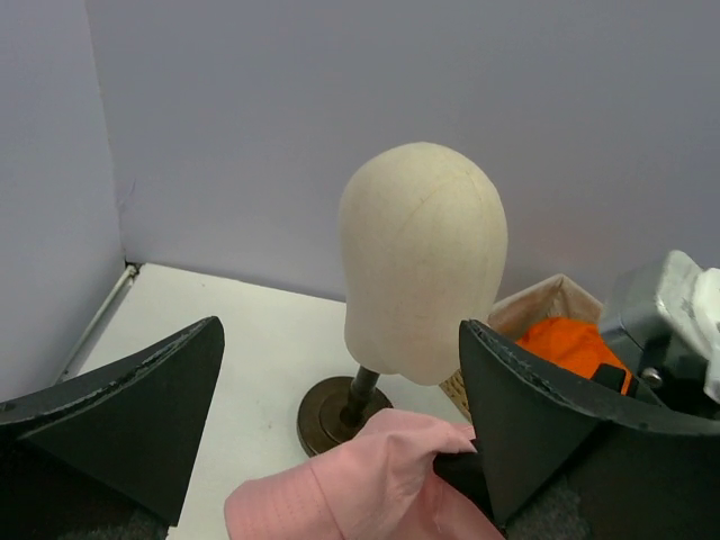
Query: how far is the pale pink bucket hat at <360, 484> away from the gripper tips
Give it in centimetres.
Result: 12.6
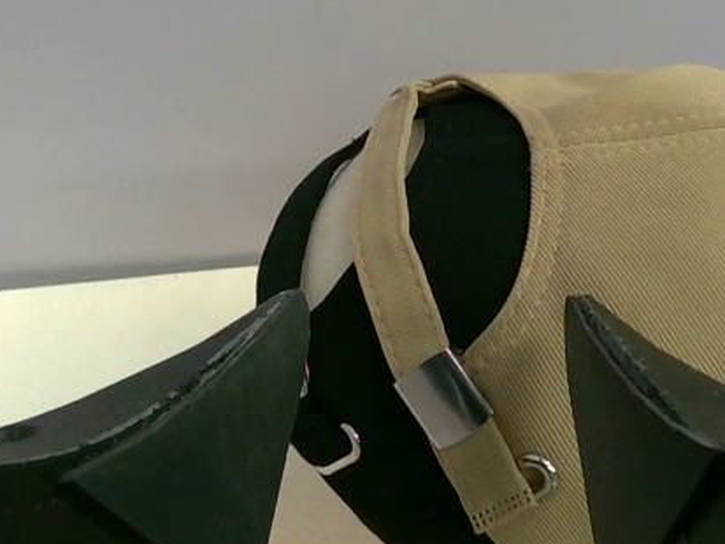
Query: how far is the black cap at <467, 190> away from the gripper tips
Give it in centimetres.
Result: 3.3
